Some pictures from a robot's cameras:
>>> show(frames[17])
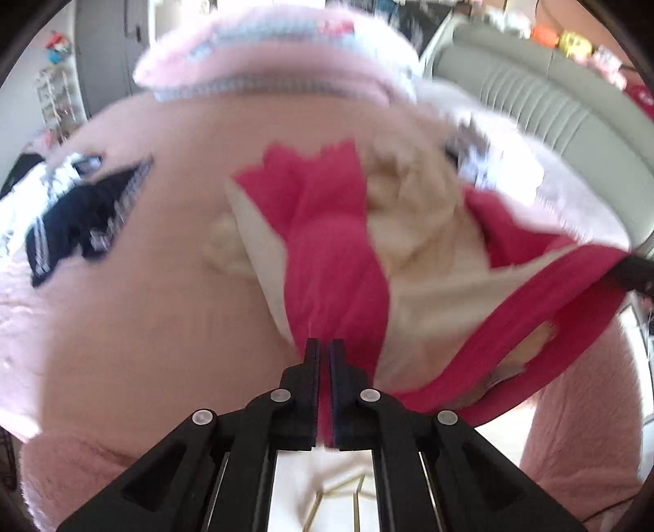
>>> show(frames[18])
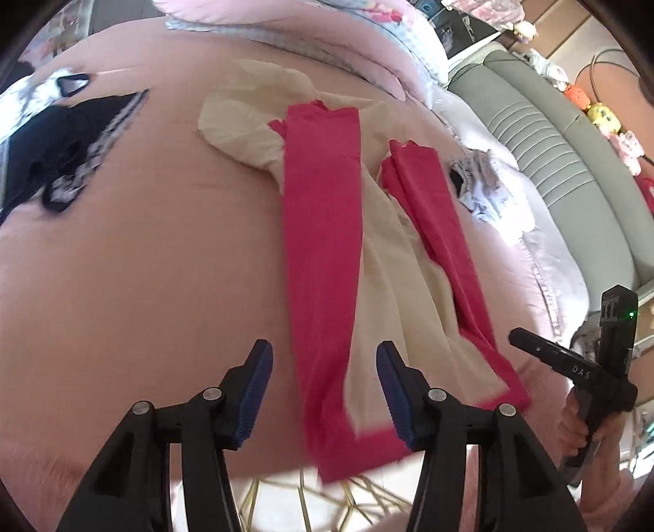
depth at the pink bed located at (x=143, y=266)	19.8 cm
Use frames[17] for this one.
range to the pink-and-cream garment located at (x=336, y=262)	17.9 cm
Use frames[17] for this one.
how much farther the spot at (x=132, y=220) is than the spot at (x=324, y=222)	7.6 cm
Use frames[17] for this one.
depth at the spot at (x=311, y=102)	59.8 cm
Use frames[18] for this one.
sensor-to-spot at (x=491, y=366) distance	22.6 cm
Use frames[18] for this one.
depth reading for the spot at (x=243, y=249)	24.8 cm
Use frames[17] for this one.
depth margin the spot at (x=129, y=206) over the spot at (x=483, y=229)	4.3 cm
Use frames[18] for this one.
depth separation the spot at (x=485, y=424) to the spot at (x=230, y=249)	18.2 cm
